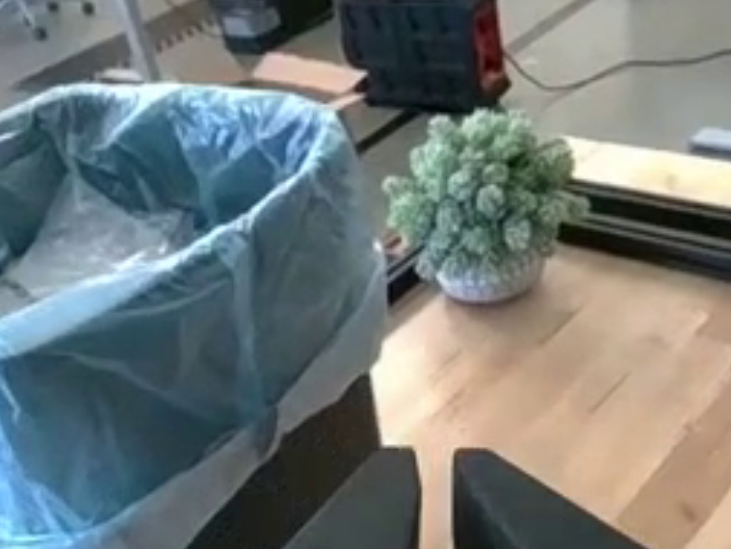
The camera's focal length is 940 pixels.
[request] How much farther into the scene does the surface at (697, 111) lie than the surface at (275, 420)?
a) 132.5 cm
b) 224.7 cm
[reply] b
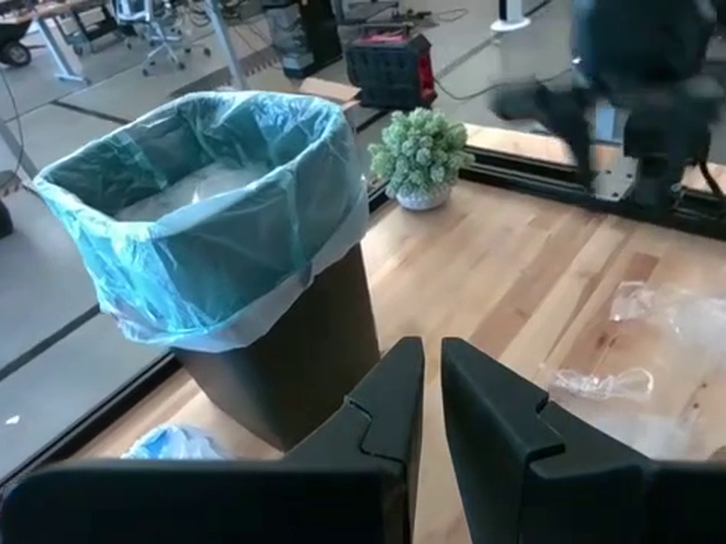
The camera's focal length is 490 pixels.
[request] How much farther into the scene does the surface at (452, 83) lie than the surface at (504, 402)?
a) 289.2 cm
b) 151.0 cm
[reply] a
